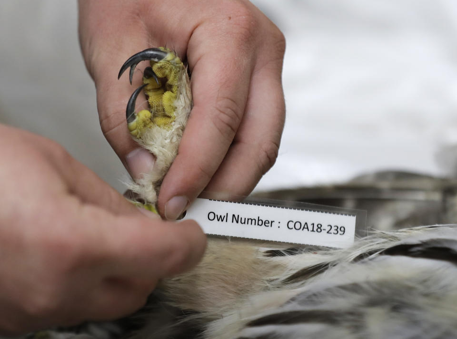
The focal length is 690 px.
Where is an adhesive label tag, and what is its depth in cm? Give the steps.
Position in the image: (273, 222)
Edges: (186, 212), (353, 232)
Size in the image = sqrt((353 - 186)^2 + (232 - 212)^2) = 168 px
Actual size ≈ 7.0 cm
Depth = focal length * actual size / size in the image = 690 * 7.0 / 168 = 28.8 cm
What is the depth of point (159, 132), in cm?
29.5
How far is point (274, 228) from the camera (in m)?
0.285
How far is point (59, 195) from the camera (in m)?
0.206
